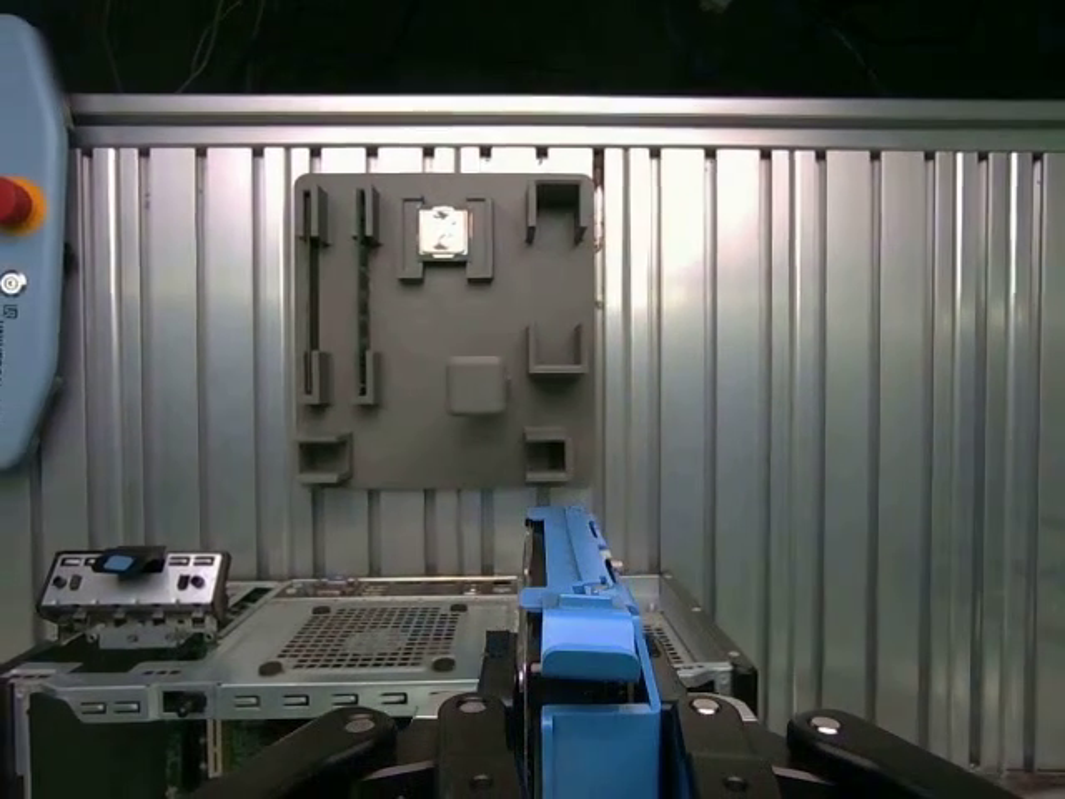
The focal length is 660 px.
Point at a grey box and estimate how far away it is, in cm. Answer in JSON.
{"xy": [445, 287], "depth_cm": 45.1}
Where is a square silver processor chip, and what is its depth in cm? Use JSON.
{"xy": [441, 225], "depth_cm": 44.0}
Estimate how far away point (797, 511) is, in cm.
47.2
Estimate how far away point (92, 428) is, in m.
0.460
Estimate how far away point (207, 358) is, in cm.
46.1
